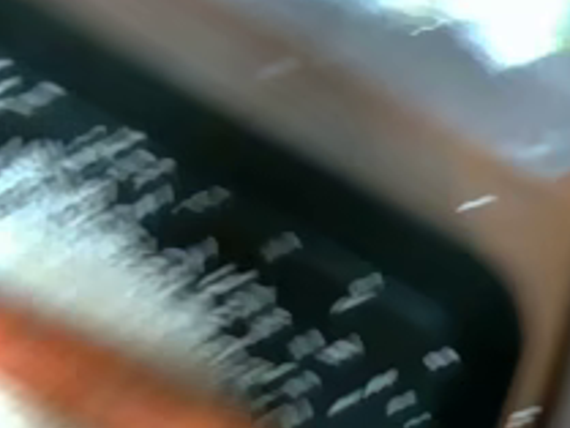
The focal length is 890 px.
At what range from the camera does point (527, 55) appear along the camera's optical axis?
293mm

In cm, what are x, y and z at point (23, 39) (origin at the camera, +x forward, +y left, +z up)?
(28.7, 7.6, 5.1)

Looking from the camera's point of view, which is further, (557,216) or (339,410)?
(557,216)

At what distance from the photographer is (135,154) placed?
301 millimetres

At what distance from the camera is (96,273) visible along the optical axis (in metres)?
0.283

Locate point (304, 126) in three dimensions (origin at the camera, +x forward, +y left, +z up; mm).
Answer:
(327, -8, 31)

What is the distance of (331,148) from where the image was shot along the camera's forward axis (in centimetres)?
32.7

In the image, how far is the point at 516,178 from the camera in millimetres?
346

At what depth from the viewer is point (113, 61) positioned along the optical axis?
0.280 m

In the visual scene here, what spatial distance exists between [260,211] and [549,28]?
0.110 meters

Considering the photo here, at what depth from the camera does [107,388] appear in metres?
0.247

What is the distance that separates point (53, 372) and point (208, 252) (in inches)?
2.72

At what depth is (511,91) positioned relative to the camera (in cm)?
31.3

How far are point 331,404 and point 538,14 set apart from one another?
0.462 feet

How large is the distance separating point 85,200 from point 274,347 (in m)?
0.074

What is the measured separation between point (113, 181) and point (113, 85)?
0.098ft

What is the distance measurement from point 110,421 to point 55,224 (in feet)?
0.229

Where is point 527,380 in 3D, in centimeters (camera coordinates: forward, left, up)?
(31.1, -8.8, -6.0)

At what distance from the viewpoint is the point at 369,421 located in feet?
0.957
